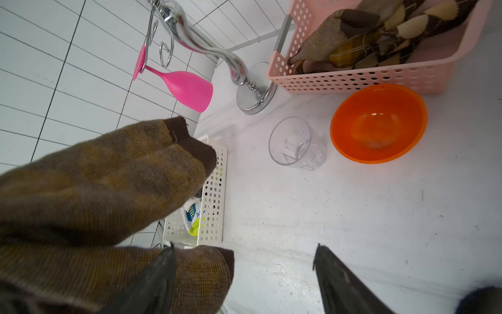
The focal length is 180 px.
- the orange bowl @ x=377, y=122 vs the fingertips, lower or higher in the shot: higher
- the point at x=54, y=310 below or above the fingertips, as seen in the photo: below
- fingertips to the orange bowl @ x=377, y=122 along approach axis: 0.214 m
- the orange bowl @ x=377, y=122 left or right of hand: right
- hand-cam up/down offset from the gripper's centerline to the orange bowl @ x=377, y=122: up: 0.009 m
